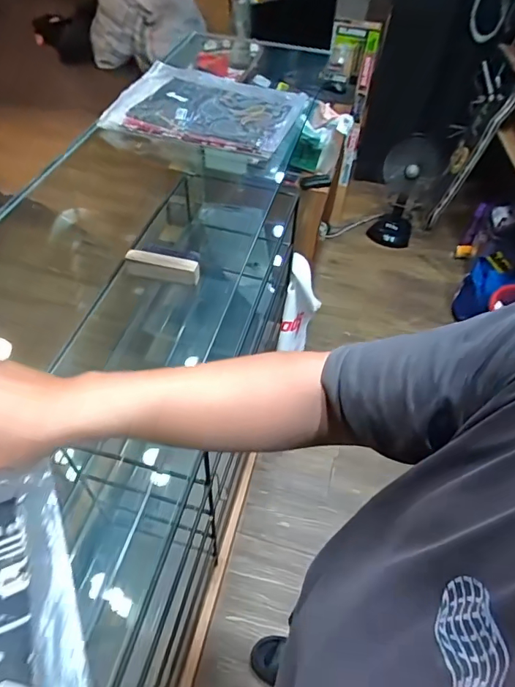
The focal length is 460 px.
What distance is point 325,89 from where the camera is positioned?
6.811 feet

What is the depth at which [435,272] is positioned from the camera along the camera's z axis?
2635 millimetres

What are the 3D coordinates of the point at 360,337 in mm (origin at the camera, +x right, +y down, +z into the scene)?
(516, -31, 2308)

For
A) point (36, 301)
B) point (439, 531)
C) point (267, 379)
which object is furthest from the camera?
point (36, 301)

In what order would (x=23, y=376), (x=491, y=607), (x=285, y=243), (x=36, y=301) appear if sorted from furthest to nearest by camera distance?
1. (x=36, y=301)
2. (x=285, y=243)
3. (x=23, y=376)
4. (x=491, y=607)

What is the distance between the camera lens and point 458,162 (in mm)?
2561

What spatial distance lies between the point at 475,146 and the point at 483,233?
0.456 meters

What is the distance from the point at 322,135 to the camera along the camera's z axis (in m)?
1.552

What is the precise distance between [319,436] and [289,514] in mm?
1308

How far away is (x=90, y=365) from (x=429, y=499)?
1802 millimetres

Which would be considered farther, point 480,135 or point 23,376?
point 480,135

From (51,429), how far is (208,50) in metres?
1.632

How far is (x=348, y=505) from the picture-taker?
5.581ft

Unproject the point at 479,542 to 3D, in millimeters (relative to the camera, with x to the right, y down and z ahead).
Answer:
(138, 123, 286)

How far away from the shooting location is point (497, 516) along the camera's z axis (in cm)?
28.1

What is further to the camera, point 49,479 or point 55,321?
point 55,321

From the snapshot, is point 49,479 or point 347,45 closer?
point 49,479

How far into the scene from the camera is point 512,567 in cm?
26.4

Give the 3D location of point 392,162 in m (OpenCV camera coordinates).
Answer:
(0.758, -1.017, 2.582)

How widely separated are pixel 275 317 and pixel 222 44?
988 millimetres

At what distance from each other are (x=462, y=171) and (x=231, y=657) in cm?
253.7

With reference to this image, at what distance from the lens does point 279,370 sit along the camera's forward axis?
0.459 m

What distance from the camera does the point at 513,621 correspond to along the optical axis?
252 millimetres
